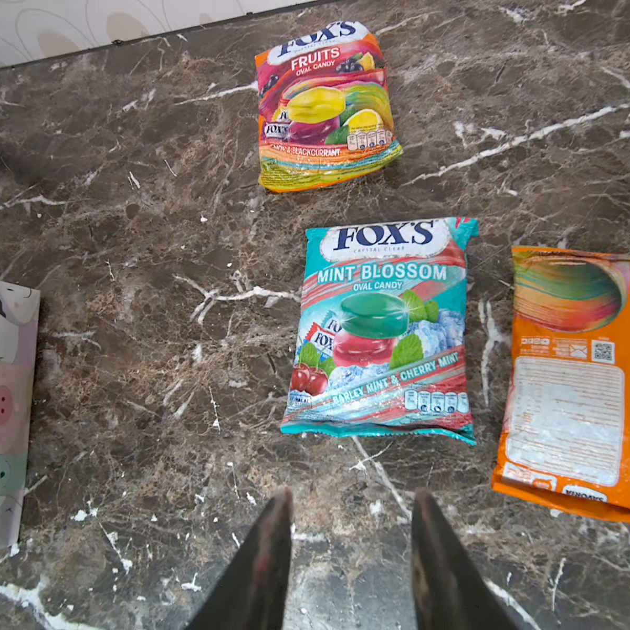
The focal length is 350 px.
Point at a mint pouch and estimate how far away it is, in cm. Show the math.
Location: (383, 326)
Opposite edges: (378, 435), (390, 222)
Apparent size = √((390 − 378)² + (435 − 222)²) = 213 px
Actual size ≈ 14.2 cm
Depth = focal length × actual size ÷ apparent size = 350 × 14.2 ÷ 213 = 23.3 cm
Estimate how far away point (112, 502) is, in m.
0.278
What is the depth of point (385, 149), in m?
0.291
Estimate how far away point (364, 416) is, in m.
0.236
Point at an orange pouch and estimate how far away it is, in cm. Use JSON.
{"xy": [627, 392], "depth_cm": 19.7}
